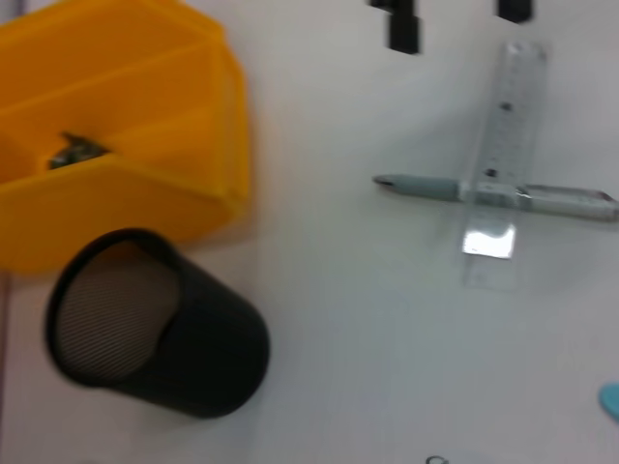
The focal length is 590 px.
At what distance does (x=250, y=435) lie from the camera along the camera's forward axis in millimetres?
346

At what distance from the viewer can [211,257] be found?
0.41 meters

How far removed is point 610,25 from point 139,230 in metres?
0.31

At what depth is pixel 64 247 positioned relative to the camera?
0.42 meters

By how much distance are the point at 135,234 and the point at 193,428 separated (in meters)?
0.13

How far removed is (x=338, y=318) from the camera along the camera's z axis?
0.35 m

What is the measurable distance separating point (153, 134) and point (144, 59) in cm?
7.0

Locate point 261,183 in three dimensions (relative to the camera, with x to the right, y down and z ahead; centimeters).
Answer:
(-3.0, -3.7, 41.9)

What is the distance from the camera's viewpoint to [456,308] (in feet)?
1.09

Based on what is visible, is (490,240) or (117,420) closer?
(490,240)

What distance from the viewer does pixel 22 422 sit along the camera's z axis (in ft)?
1.35

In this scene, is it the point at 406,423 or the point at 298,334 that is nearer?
the point at 406,423

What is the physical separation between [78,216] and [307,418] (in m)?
0.19

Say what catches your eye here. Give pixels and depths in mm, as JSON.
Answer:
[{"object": "trash can", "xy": [146, 185], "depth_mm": 335}, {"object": "pen holder", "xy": [194, 359], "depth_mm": 297}, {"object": "ruler", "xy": [508, 116], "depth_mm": 363}]

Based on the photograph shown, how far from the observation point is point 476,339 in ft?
1.05

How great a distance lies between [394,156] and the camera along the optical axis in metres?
0.39

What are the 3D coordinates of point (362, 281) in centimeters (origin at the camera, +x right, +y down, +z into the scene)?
(3.6, 2.9, 35.9)

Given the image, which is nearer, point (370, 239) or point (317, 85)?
point (370, 239)
